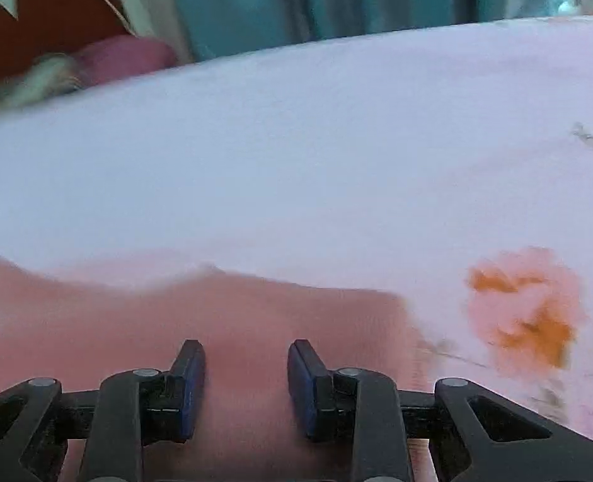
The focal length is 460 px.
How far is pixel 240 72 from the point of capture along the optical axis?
36.5 centimetres

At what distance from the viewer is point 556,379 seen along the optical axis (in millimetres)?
155

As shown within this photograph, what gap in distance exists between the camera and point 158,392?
0.094m

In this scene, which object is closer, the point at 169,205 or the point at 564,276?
the point at 564,276

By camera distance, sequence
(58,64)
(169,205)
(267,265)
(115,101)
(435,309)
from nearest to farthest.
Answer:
(435,309) < (267,265) < (169,205) < (115,101) < (58,64)

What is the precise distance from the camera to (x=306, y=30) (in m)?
1.130

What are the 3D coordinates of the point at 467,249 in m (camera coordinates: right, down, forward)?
(0.078, 0.004, 0.205)

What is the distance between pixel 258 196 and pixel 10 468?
21.2cm

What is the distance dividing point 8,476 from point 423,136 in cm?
26.2

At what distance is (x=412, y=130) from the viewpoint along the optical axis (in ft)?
0.892

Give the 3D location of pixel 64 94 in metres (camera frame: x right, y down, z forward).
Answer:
(-0.563, -0.365, 1.016)

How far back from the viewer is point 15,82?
44.07 inches

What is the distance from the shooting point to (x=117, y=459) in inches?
2.45

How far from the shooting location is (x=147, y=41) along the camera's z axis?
3.792 ft

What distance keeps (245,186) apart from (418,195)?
9.6cm

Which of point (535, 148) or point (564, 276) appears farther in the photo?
point (535, 148)

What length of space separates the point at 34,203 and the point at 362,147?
22.5 centimetres
